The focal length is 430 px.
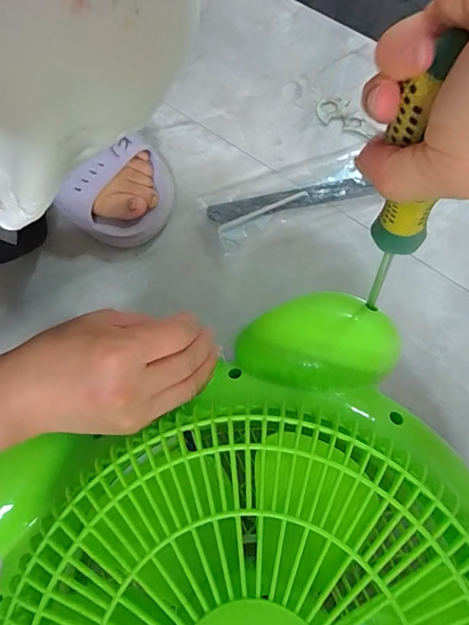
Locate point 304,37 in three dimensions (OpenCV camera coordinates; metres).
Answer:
(0.083, -0.328, 0.513)

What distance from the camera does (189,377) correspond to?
251 millimetres

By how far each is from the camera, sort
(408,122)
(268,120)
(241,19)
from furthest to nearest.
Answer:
(241,19) → (268,120) → (408,122)

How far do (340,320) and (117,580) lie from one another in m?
0.20

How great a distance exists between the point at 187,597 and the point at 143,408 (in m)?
0.09

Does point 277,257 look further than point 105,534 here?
Yes

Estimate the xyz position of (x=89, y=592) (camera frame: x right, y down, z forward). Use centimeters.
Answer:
(-7.1, 13.7, 20.9)

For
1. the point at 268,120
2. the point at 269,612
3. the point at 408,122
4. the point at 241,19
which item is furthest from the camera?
the point at 241,19

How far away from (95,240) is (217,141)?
0.17 meters

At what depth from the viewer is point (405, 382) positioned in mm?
386

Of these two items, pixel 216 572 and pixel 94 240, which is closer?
pixel 216 572

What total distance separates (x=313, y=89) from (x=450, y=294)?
0.27 metres

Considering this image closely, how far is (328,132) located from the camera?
0.47 meters

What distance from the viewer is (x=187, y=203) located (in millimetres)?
449

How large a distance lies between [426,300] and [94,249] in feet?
1.08

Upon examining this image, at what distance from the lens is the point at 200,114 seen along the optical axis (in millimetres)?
484

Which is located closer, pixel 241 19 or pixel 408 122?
pixel 408 122

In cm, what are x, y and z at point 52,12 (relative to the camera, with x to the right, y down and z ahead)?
(-4.7, -7.8, 11.1)

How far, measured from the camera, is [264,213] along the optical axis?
1.411 ft

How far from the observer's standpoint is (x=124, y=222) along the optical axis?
42.6 centimetres

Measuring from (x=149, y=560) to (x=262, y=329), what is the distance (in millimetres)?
158

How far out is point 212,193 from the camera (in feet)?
1.47

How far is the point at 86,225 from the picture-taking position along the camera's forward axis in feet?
1.39
